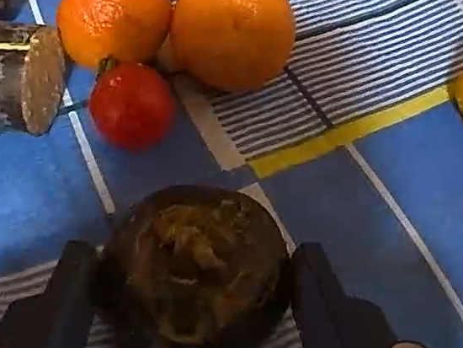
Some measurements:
If this picture were rotated 90 degrees clockwise, which of the dark brown fruit seen at 196,280 or the small red tomato seen at 129,102 would be further left?
The dark brown fruit
Treating the image as a 2D array with row 0 at the bottom, is the dark brown fruit seen at 196,280 in a lower-numbered row than the small red tomato seen at 129,102?
Yes
